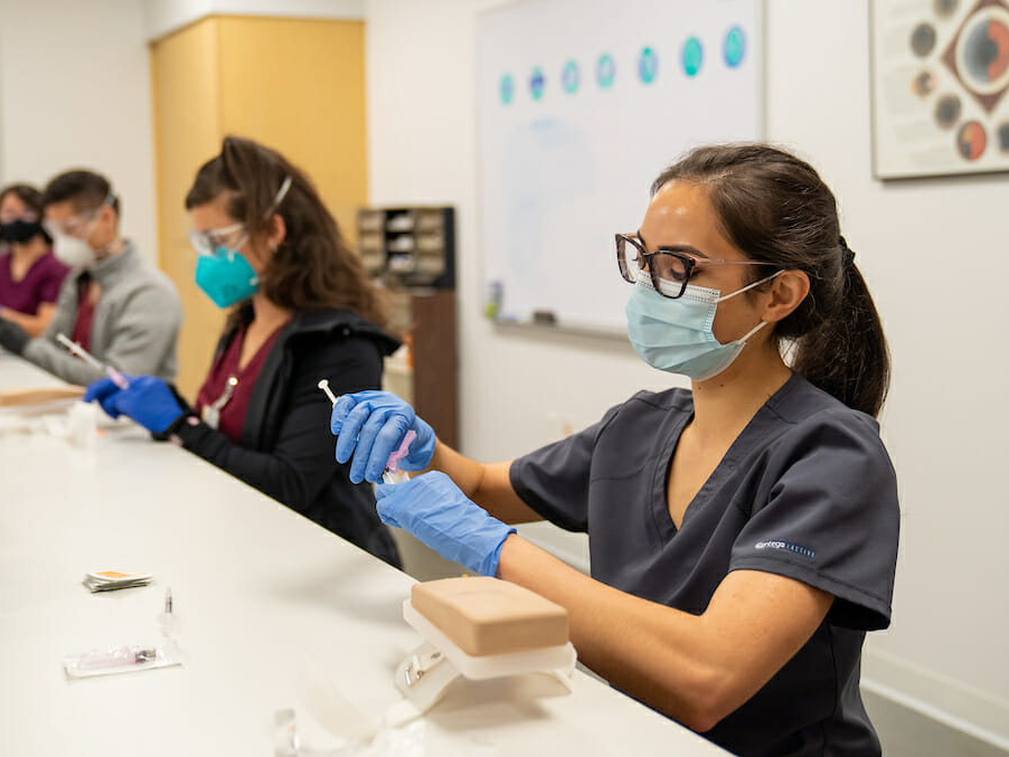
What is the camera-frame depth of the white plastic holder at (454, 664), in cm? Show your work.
Opposite edges: (402, 614), (576, 662)
Physical size across the line of sight ≈ 17.3 cm
Apparent size = sqrt((576 - 402)^2 + (662 - 614)^2) = 180 px
Focal length ≈ 1100 px
Distance = focal length * physical size / apparent size = 1100 * 17.3 / 180 = 105.7 cm
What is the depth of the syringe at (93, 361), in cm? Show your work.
Opposite edges: (57, 335), (128, 386)
Physical size across the line of sight ≈ 19.8 cm
Apparent size = sqrt((128 - 57)^2 + (386 - 335)^2) = 87 px
Distance = focal length * physical size / apparent size = 1100 * 19.8 / 87 = 250.3 cm
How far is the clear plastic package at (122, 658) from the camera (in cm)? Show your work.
Opposite edges: (63, 667), (180, 652)
Physical size across the line of sight ≈ 12.6 cm
Apparent size = sqrt((180 - 63)^2 + (667 - 652)^2) = 118 px
Distance = focal length * physical size / apparent size = 1100 * 12.6 / 118 = 117.5 cm
